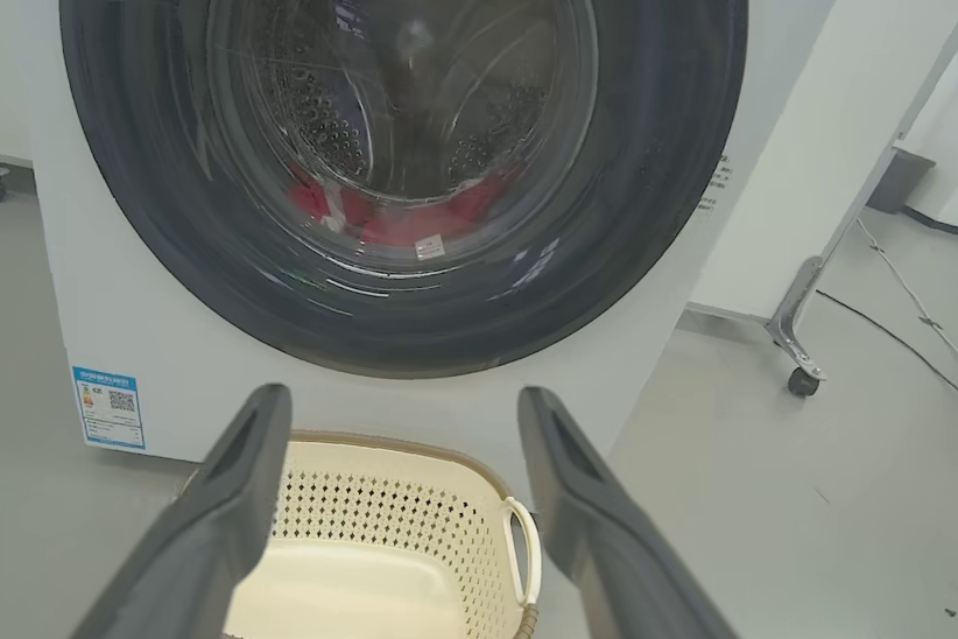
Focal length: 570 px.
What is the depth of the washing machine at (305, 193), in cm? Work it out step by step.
Physical size: about 59.3 cm
Endpoints: (39, 193), (738, 193)
Size in pixels = 738 - 39 = 699 px
Distance = focal length * physical size / size in pixels = 570 * 59.3 / 699 = 48.4 cm
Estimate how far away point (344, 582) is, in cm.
59.8
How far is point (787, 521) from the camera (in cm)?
81.4
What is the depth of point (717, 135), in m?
0.401
